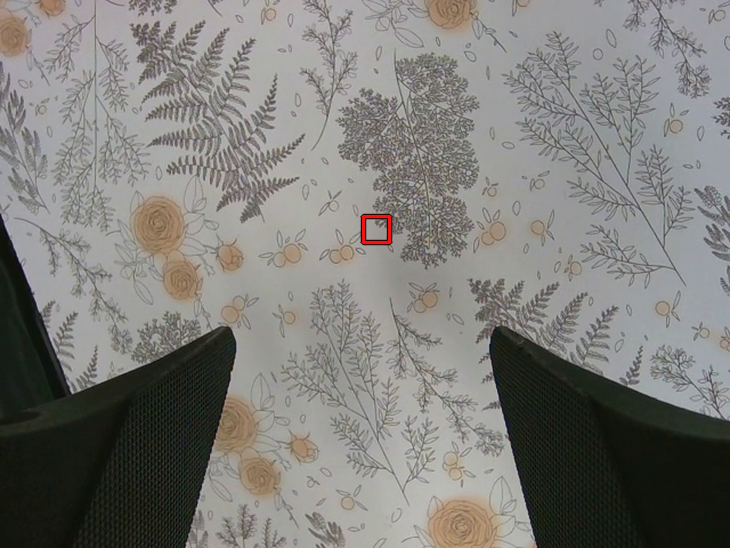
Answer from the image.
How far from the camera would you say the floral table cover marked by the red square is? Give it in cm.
28.8 cm

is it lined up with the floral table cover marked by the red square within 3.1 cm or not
no

